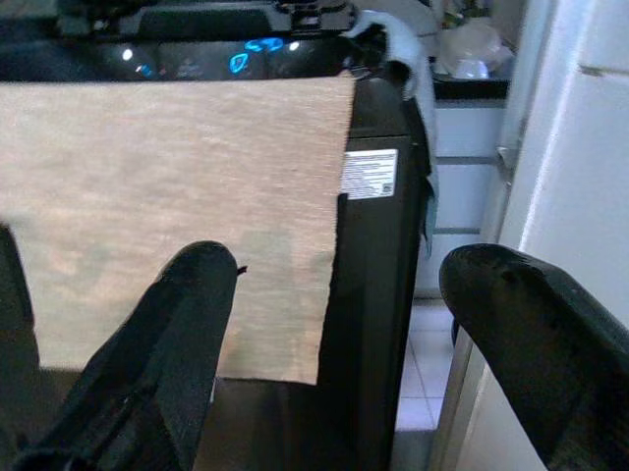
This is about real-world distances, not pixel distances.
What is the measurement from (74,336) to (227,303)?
358 mm

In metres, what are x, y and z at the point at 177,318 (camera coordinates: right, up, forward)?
(-0.023, -0.015, 0.068)

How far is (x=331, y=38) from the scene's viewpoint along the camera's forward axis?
0.61m

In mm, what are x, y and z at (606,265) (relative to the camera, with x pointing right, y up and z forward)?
(166, -20, 221)

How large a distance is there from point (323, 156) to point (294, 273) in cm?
11.0

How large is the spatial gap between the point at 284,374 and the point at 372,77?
0.953 ft

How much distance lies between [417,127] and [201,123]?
0.18 meters

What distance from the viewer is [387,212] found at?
1.197 feet

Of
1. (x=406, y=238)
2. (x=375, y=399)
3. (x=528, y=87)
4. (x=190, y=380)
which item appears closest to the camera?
(x=190, y=380)

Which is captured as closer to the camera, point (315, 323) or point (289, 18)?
point (315, 323)

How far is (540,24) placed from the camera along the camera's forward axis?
0.843 ft

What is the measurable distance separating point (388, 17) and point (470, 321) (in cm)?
34.4

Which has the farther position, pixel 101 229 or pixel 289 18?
pixel 289 18

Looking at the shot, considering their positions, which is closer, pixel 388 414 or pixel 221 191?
pixel 221 191

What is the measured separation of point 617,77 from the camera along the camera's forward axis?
0.692ft

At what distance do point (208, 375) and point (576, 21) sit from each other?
278 millimetres

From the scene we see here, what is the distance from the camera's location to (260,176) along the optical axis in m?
0.32

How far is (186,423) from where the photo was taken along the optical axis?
0.07 metres

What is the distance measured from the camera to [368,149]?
33.3 cm

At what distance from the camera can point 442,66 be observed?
1061mm

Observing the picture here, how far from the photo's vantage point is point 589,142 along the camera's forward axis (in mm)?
229

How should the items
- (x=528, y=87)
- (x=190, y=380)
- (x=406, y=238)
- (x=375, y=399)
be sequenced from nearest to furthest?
1. (x=190, y=380)
2. (x=528, y=87)
3. (x=406, y=238)
4. (x=375, y=399)

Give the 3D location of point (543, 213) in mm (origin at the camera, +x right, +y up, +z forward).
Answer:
(160, 11, 271)
